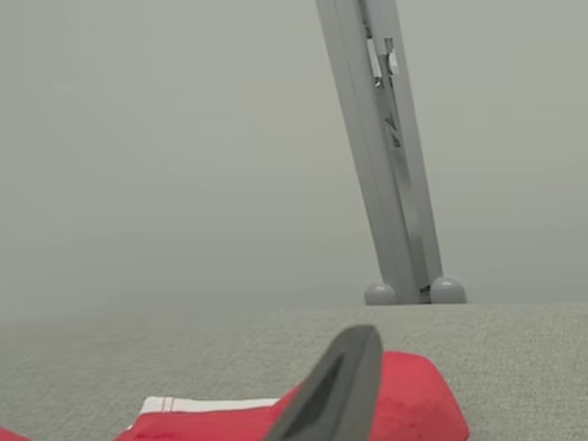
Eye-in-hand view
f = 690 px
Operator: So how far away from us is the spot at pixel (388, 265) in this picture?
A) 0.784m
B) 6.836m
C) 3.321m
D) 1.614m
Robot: A
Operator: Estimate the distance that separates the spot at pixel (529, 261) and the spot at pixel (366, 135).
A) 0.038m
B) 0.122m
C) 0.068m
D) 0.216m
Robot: D
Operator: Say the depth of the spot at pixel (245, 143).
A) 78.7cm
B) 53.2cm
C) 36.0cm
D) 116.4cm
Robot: A
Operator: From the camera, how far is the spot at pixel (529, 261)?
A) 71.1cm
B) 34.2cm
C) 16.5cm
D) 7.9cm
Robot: A
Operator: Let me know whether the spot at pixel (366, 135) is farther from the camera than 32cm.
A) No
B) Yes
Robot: B
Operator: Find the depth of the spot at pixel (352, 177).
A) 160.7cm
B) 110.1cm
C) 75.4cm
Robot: C
